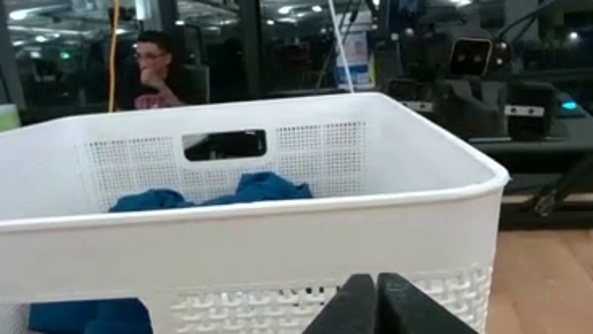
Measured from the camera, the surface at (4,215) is 37.1 cm away.
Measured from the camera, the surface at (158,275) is 13.8 cm away.
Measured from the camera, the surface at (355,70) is 144.0 cm away.
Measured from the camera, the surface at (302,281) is 13.8 cm away.
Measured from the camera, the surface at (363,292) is 9.3 cm away.
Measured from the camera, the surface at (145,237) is 13.6 cm away.
